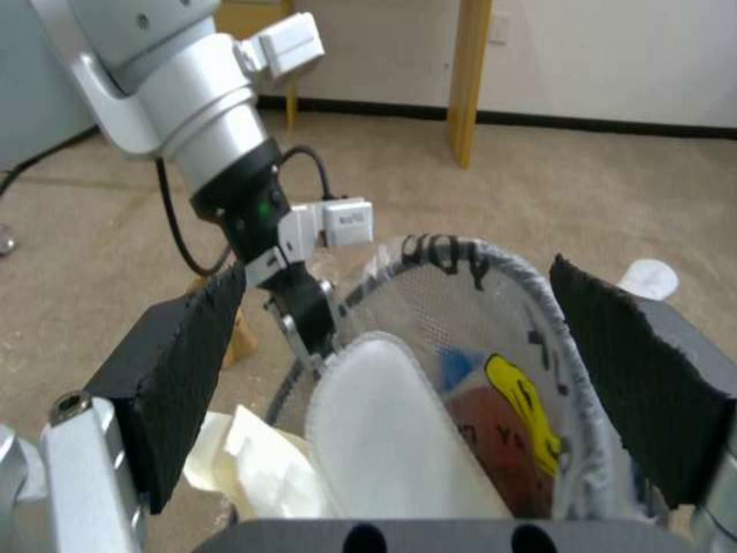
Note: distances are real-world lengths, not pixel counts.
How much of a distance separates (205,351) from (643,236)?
1.462m

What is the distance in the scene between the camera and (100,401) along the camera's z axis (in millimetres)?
69

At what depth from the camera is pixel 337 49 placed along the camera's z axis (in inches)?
69.65

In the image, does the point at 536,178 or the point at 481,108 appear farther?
the point at 481,108

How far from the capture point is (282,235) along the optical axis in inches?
10.29

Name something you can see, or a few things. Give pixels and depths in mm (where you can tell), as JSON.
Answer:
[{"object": "yellow-printed wrapper", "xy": [527, 403]}, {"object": "flat white slipper", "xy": [384, 430], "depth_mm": 234}]

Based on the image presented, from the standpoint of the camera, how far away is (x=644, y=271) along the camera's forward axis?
1.063m

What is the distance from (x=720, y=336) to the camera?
897 mm

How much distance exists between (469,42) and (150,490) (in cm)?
162.1

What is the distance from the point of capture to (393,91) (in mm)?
1839

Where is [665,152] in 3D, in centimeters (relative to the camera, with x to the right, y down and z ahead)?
(139.1, -43.9, 173.4)

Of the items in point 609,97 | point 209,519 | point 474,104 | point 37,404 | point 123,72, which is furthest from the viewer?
point 609,97

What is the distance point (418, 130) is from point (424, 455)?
5.478 feet

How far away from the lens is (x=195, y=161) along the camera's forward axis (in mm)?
243

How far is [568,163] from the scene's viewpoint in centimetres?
160.4

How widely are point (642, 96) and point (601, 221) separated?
3.130ft

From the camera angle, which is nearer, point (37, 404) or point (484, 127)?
point (37, 404)

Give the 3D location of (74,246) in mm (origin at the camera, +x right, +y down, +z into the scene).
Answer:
(-827, -65, 1045)
